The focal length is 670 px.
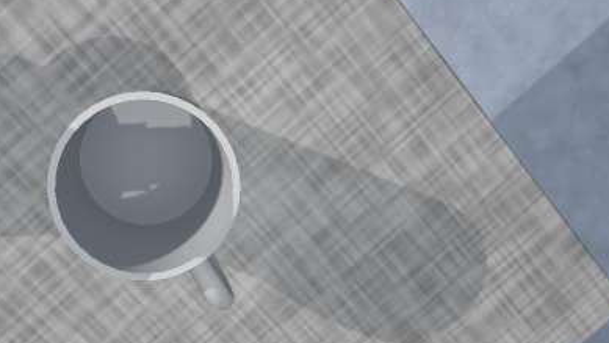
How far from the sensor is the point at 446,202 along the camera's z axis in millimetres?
401

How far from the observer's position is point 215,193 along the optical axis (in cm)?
32.7

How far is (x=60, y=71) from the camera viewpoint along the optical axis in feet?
1.127

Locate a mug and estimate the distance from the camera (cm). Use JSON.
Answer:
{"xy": [146, 190], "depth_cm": 35.8}

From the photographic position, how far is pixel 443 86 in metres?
0.391

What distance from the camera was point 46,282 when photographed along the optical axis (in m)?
0.356

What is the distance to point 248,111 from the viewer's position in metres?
0.368

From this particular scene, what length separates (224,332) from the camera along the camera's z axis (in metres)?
0.382

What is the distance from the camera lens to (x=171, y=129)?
1.169 ft

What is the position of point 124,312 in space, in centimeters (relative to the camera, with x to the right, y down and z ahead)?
(-10.1, 7.9, 36.8)
